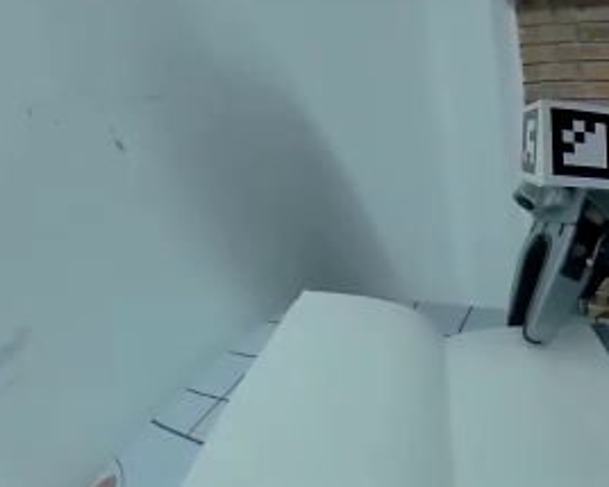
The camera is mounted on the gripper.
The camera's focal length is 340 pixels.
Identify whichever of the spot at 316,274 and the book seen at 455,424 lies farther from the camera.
Of the two, the spot at 316,274 and the book seen at 455,424, the farther is the spot at 316,274.

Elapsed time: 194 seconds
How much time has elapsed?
194 seconds have elapsed.

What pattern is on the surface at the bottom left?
White with dark grid-like lines

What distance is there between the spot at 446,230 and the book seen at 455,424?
Straight-line distance, the spot at 446,230 to the book seen at 455,424: 82.0 cm.

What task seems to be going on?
A gripper seems to be handling the pages of an open, blank book.

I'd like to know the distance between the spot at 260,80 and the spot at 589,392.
The spot at 260,80 and the spot at 589,392 sit about 55.5 cm from each other.

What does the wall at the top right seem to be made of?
Brick

